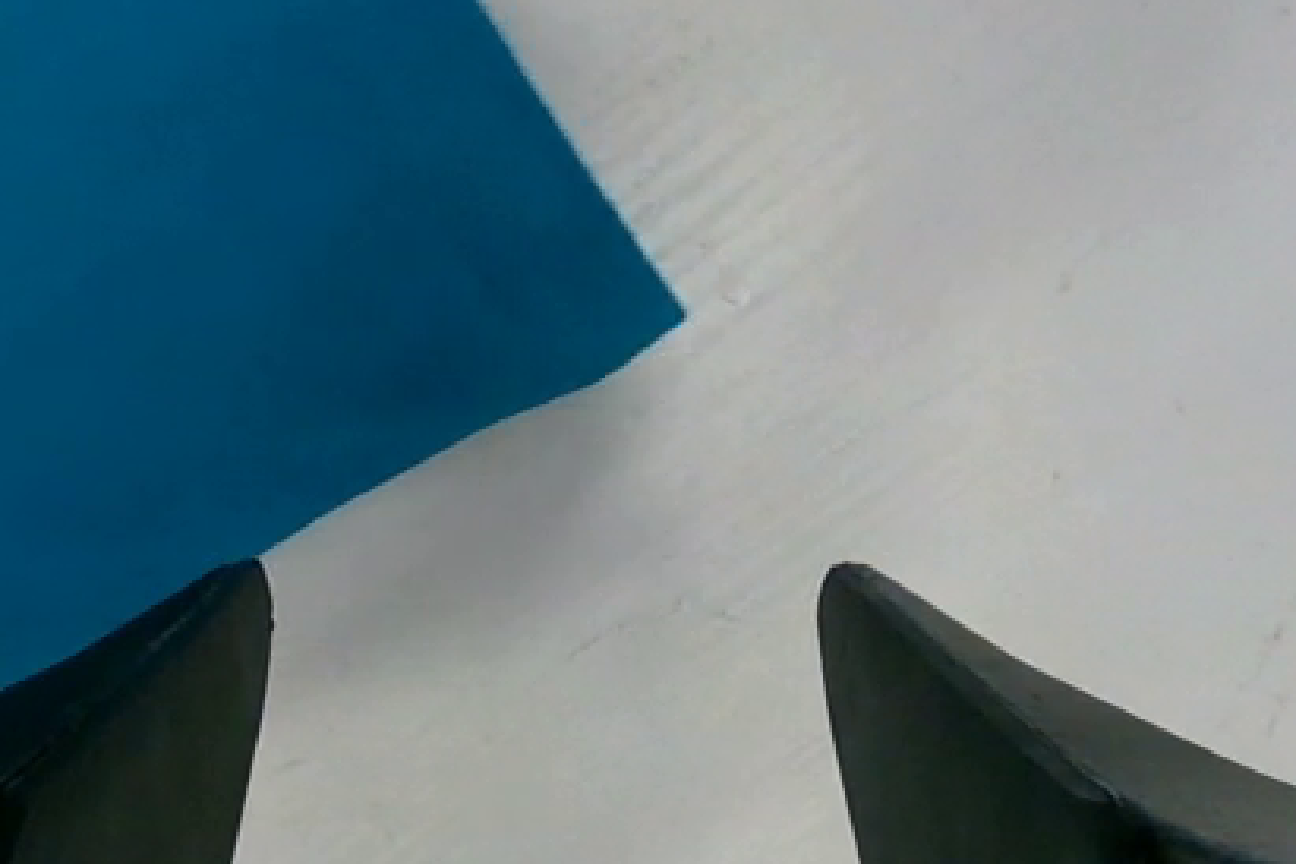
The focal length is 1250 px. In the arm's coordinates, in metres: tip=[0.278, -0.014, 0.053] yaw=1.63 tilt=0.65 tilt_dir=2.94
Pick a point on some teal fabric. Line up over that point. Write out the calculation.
Teal fabric: at (48, 184)
Going straight down, the gripper lands at: (489, 490)
Gap right in the picture ≈ -0.059 m
Gap up in the picture ≈ 0.049 m
Picture right, in the arm's axes = (cos(yaw), sin(yaw)) = (cos(1.63), sin(1.63)) = (-0.059, 0.998)
Picture up, in the arm's axes = (-sin(yaw), cos(yaw)) = (-0.998, -0.059)
Move = gap right · picture right + gap up · picture up = -0.059 · (-0.059, 0.998) + 0.049 · (-0.998, -0.059) = (-0.045, -0.062) m
Target = tip + move = (0.278, -0.014) + (-0.045, -0.062) = (0.233, -0.076) m
Distance to move = √((-0.045)² + (-0.062)²) = 0.077 m
Lined up already (within 0.02 m)? 0.077 ≥ 0.02, so no
